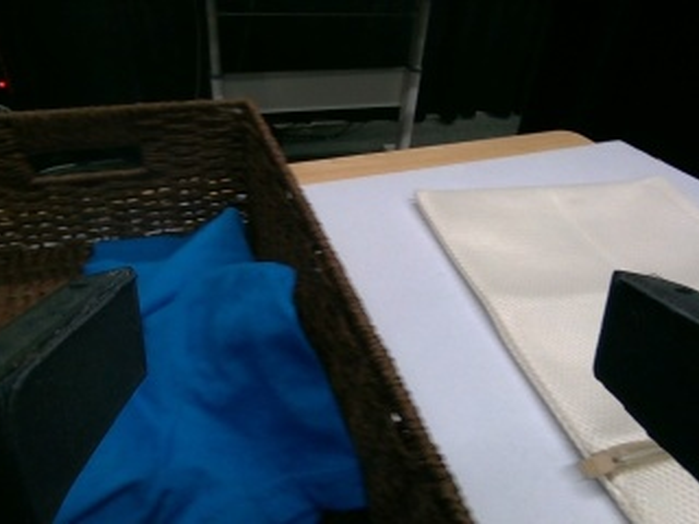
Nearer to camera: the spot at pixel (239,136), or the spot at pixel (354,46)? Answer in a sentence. The spot at pixel (239,136) sits closer.
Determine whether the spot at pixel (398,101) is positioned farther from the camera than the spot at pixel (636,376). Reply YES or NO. YES
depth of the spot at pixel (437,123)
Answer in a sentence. The depth is 241.3 centimeters.
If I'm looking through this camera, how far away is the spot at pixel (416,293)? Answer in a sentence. The spot at pixel (416,293) sits about 38.5 centimeters away.
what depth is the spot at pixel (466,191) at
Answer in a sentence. The camera is 50.6 centimeters from the spot at pixel (466,191).
